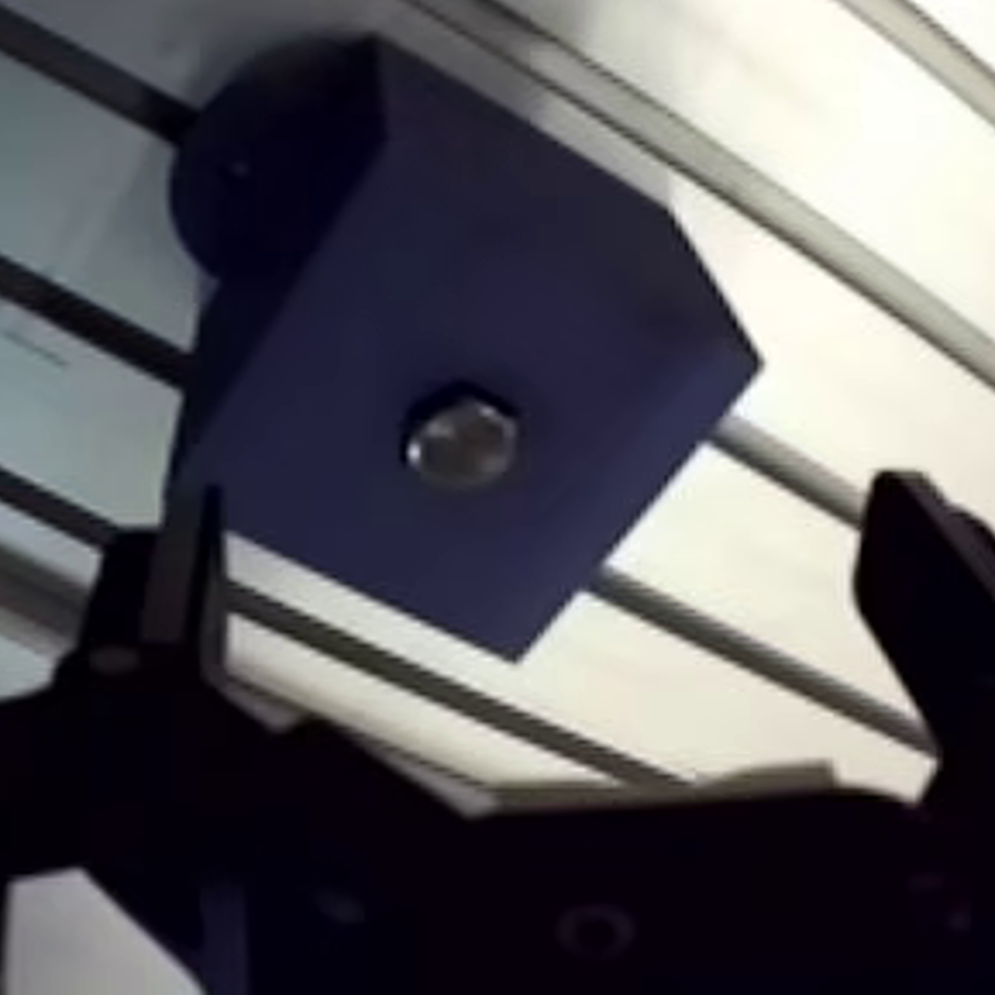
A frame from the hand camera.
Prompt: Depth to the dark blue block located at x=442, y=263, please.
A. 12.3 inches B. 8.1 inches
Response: B

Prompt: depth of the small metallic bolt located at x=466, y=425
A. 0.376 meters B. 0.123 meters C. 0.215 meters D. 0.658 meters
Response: C

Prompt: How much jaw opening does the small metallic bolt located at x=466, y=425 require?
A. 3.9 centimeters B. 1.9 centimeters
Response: B

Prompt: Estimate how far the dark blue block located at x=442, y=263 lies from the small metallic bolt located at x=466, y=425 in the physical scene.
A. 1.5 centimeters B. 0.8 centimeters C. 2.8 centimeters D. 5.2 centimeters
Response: C

